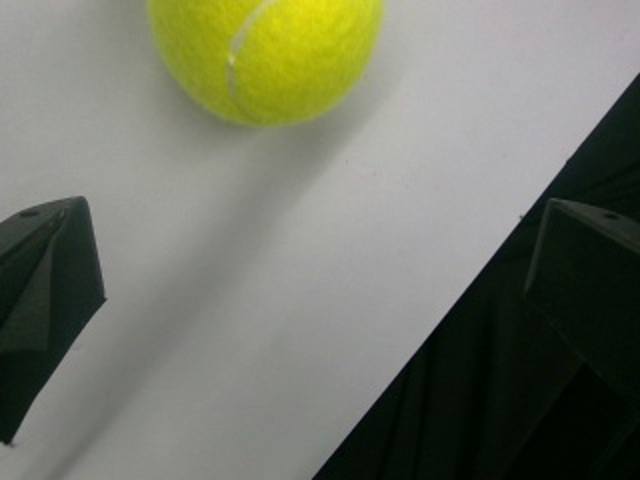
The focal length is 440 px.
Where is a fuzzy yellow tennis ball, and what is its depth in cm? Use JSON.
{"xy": [269, 57], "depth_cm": 10.7}
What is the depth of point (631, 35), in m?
0.21
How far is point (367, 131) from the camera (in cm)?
18.0
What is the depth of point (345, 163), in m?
0.18
